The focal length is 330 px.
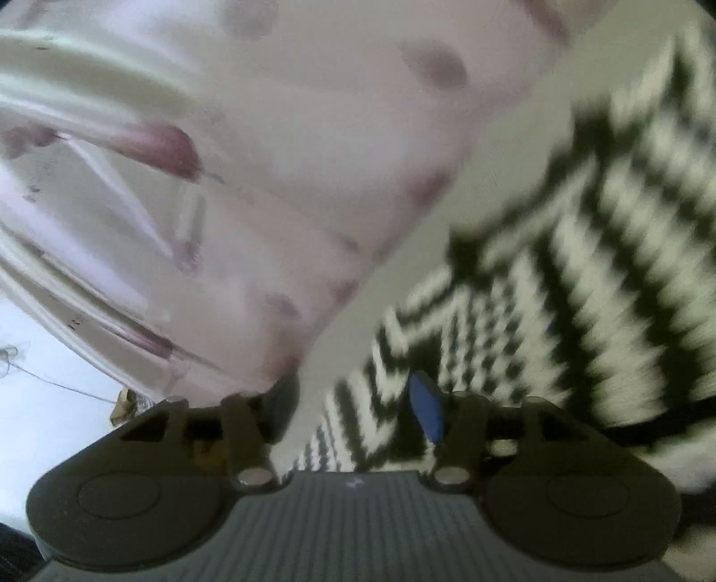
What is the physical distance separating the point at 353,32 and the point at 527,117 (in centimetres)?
21.3

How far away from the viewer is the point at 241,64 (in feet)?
1.079

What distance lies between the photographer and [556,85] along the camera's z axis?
0.725 feet

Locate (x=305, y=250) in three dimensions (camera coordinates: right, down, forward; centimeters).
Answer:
(-8.4, -8.7, 56.2)

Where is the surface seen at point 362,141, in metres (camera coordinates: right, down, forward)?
(0.010, -0.205, 0.395)

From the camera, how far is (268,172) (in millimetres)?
436

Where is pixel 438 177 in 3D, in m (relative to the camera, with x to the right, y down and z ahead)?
(0.111, -0.165, 0.414)

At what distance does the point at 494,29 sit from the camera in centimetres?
25.2

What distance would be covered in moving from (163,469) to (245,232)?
557 millimetres

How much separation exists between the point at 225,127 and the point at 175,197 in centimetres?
20.3

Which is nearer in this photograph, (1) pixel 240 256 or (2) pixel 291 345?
(1) pixel 240 256

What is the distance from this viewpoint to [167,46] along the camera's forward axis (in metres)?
0.301

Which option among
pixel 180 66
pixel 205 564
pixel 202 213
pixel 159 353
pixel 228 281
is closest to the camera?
pixel 205 564

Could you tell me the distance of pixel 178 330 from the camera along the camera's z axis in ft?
2.613

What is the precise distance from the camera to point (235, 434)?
70 mm

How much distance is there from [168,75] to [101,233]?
45.6 centimetres

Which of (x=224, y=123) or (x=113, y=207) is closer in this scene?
(x=224, y=123)

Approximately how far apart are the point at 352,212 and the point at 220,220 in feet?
0.811

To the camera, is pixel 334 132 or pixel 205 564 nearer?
pixel 205 564

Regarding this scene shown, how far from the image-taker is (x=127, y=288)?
2.362 ft

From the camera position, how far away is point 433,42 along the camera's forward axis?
11.18 inches

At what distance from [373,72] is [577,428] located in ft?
1.305

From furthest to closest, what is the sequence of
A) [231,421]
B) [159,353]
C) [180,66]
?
1. [159,353]
2. [180,66]
3. [231,421]
